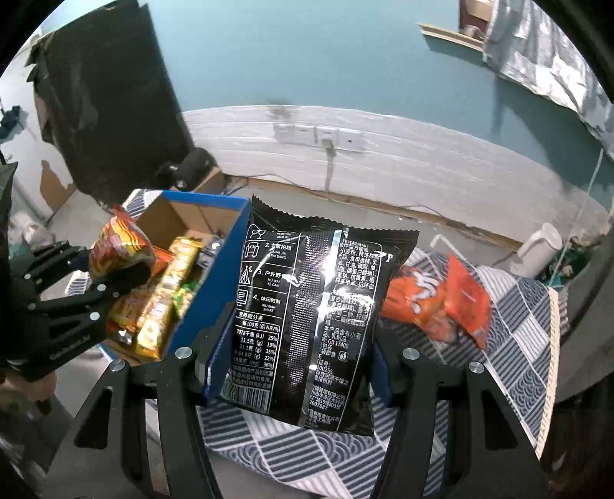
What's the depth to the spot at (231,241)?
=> 0.320 m
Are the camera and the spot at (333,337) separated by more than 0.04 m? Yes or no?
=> yes
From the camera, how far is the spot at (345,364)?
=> 0.086 m
